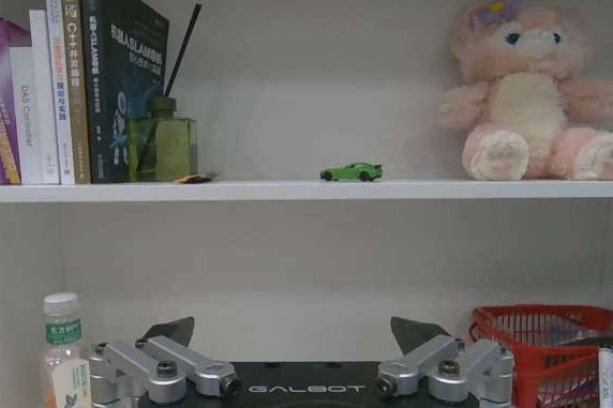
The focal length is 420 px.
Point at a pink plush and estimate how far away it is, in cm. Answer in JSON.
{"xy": [521, 107], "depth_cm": 57.9}
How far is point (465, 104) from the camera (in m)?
0.60
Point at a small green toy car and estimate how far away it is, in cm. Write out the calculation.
Location: (363, 171)
Endpoints: (320, 172), (382, 172)
Apparent size = 382 − 320 = 62 px
Actual size ≈ 8.0 cm
Depth = focal length × actual size / apparent size = 420 × 8.0 / 62 = 54.2 cm
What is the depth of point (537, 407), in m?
0.61
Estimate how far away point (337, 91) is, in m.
0.70
